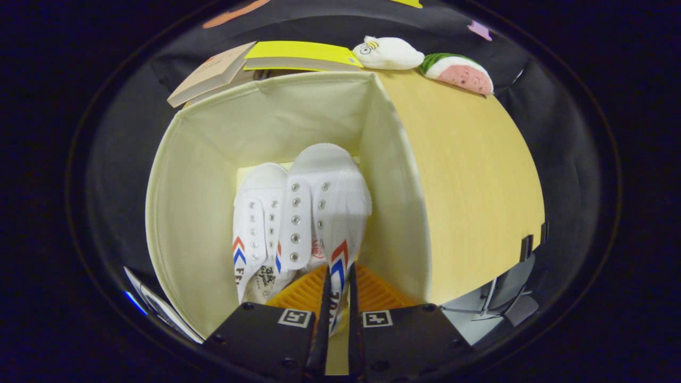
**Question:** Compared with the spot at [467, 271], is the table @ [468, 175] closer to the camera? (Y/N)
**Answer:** N.

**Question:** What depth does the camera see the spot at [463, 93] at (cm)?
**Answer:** 35.5

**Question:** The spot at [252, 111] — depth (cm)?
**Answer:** 12.0

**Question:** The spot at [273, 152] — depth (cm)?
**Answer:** 19.3

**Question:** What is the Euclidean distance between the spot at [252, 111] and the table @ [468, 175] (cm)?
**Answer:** 37.0

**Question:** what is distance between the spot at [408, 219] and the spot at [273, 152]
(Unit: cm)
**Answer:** 17.6

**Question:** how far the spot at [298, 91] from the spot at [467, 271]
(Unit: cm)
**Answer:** 39.0

